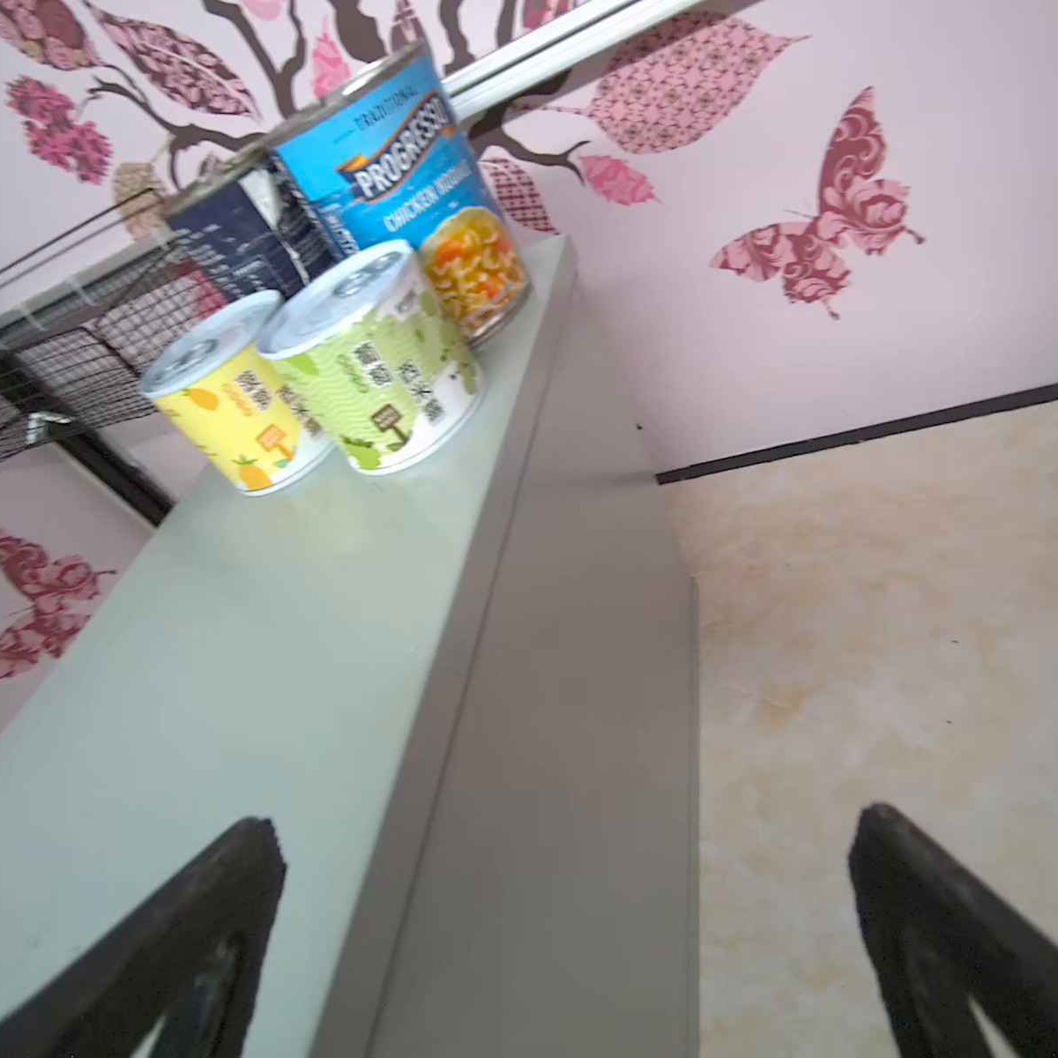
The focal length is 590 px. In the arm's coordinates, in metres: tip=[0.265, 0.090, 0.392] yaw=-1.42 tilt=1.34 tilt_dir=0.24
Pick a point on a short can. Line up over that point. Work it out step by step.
Short can: at (361, 339)
Going straight down, the gripper lands: below the picture
Gap right in the picture ≈ -0.069 m
Gap up in the picture ≈ 0.168 m
Picture right, in the arm's axes = (cos(yaw), sin(yaw)) = (cos(-1.42), sin(-1.42)) = (0.150, -0.989)
Picture up, in the arm's axes = (-sin(yaw), cos(yaw)) = (0.989, 0.150)
Move = gap right × picture right + gap up × picture up = -0.069 × (0.150, -0.989) + 0.168 × (0.989, 0.150) = (0.156, 0.093) m
Target = tip + move = (0.265, 0.090) + (0.156, 0.093) = (0.421, 0.183) m
Length of the move = √(0.156² + 0.093²) = 0.182 m
Lined up to begin with (within 0.02 m)? 0.182 ≥ 0.02, so no
